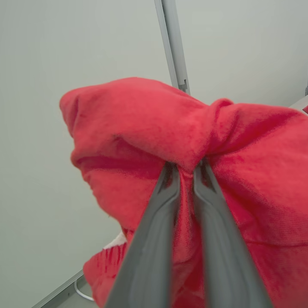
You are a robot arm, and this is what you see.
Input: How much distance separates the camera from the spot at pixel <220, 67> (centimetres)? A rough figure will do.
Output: 80 centimetres.
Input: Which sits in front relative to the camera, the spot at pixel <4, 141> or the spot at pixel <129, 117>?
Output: The spot at pixel <129, 117>.
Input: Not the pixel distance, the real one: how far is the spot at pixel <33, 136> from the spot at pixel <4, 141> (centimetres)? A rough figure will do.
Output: 5 centimetres.
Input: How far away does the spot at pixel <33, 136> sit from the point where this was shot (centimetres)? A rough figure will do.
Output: 54 centimetres.
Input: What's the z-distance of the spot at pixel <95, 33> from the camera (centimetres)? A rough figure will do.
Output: 54 centimetres.
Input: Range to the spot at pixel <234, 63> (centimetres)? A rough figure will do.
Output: 83 centimetres.
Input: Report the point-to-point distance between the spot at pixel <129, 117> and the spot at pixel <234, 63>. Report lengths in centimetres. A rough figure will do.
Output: 89 centimetres.
